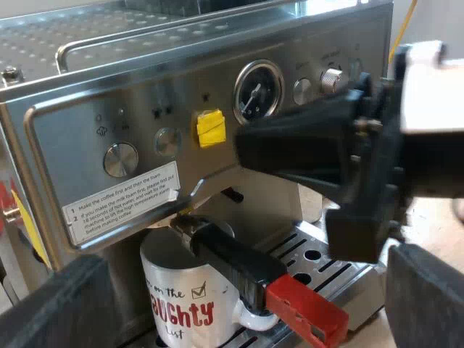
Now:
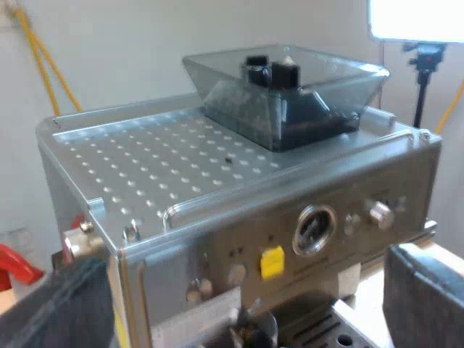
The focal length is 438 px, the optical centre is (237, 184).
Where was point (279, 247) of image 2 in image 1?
[218, 110]
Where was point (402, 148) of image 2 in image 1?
[350, 2]
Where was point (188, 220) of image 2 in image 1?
[91, 63]
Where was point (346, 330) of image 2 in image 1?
[313, 246]
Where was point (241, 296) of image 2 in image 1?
[179, 174]
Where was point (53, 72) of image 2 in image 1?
out of view
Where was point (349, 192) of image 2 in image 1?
[295, 48]
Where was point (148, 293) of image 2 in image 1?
[49, 157]
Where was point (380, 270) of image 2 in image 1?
hidden
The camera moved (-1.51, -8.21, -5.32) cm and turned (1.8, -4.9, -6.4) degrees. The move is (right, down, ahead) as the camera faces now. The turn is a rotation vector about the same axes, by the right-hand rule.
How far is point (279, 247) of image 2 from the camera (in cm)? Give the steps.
Same point in image 1: (218, 110)
Lens distortion: small
Corrected for the turn = (218, 110) rotated by (-1.8, 4.9, 6.4) degrees = (263, 124)
Parallax in y = 124 - 247 = -123 px
Pixels from centre = 124 - 184 = -60 px
Depth = (focal length * move down - pixels from centre * move ahead) / parallax = (438 * (-8.21) - (-60) * (-5.32)) / (-123) = (-3595.98 - 319.2) / (-123) = -3915.18 / (-123) = 31.8 cm
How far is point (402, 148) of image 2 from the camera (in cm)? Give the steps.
Same point in image 1: (350, 2)
Lens distortion: small
Corrected for the turn = (350, 2) rotated by (-1.8, 4.9, 6.4) degrees = (409, 29)
Parallax in y = 29 - 148 = -119 px
Pixels from centre = 29 - 184 = -155 px
Depth = (focal length * move down - pixels from centre * move ahead) / parallax = (438 * (-8.21) - (-155) * (-5.32)) / (-119) = (-3595.98 - 824.6) / (-119) = -4420.58 / (-119) = 37.1 cm
